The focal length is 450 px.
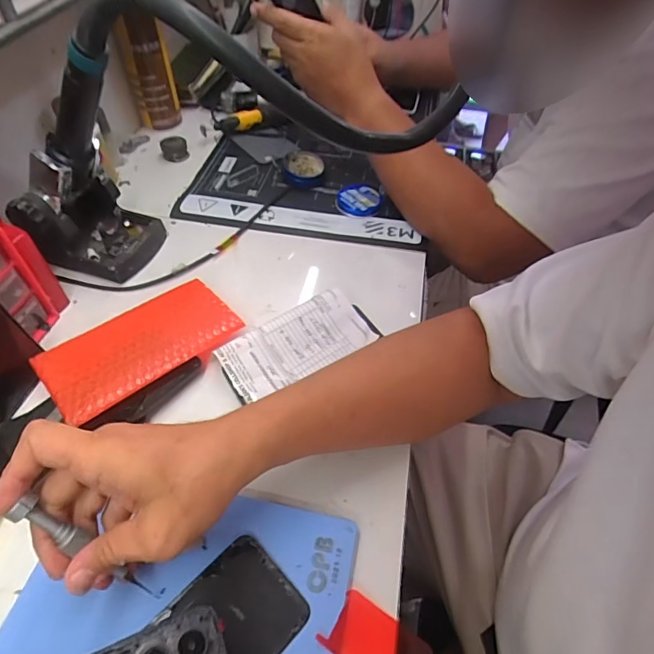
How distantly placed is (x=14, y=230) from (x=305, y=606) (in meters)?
0.414

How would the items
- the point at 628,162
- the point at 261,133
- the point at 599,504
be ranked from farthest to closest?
1. the point at 261,133
2. the point at 628,162
3. the point at 599,504

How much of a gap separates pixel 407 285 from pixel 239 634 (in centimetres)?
37.4

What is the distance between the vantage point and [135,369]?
405mm

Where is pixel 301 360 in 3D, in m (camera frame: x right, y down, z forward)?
(-0.025, 0.033, 0.437)

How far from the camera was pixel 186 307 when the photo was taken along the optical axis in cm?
45.9

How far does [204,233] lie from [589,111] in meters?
0.487

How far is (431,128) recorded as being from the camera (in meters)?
0.368

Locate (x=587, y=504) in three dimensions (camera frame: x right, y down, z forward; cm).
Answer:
(18.6, 12.6, 31.7)

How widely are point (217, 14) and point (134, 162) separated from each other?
1.678ft

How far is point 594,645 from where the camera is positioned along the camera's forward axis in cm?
29.8

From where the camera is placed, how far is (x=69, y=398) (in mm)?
382

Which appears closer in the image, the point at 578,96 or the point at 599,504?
the point at 599,504

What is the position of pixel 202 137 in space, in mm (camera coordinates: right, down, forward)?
(-206, -313, 737)

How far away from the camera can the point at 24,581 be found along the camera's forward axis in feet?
1.055

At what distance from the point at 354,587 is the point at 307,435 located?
11.6 centimetres

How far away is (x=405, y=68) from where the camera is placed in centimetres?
80.1

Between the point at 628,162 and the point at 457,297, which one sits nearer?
the point at 628,162

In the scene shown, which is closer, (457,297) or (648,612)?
(648,612)

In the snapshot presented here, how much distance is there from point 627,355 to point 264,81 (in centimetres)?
30.3

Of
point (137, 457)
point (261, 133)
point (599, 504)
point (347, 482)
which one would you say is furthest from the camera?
point (261, 133)

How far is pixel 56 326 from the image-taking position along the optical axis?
0.481m

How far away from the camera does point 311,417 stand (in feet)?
1.046
